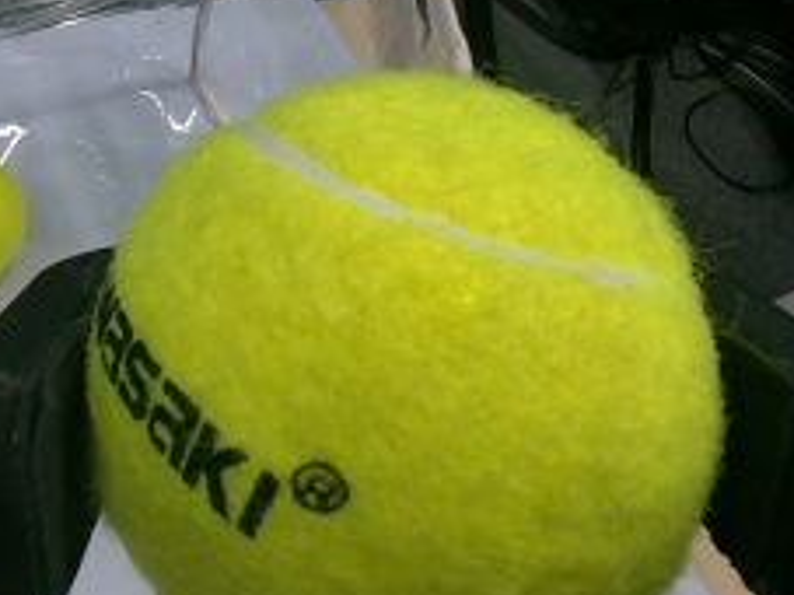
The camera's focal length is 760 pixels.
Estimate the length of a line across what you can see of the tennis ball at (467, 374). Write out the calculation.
Real span ≈ 5.8 cm
Edge pixels: (89, 374), (715, 374)
Span in pixels = 715 − 89 = 626 px
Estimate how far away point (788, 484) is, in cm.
7.1
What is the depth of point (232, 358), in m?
0.064
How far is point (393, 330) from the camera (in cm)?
6.0
